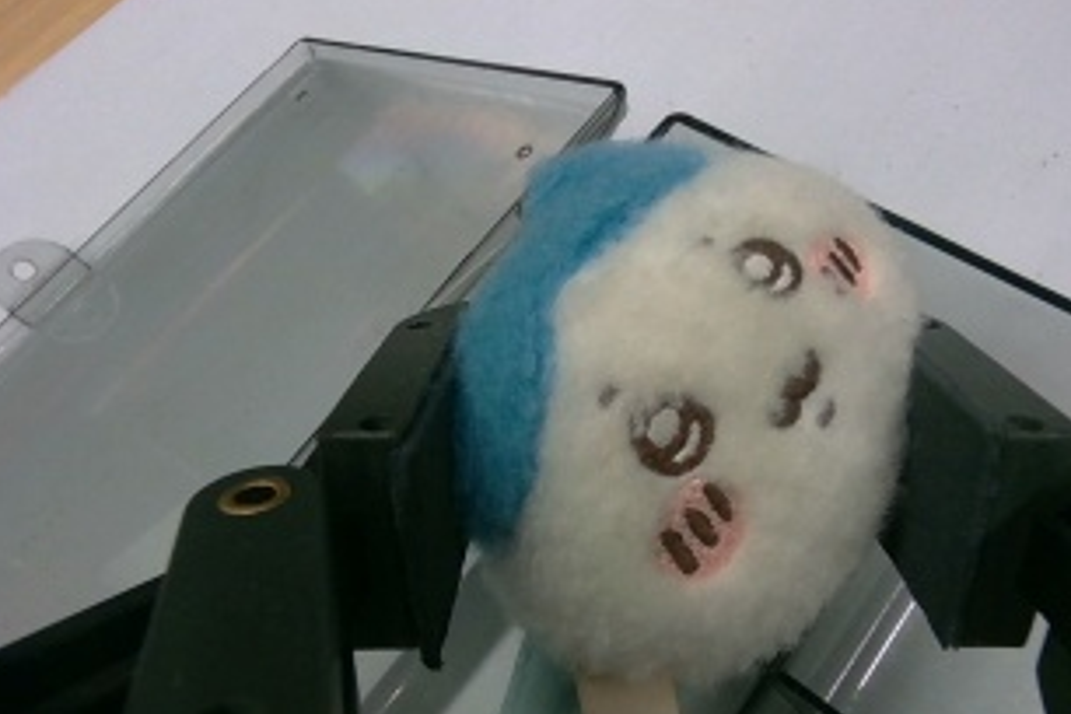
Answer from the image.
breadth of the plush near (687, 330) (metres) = 0.05
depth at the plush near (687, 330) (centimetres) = 7
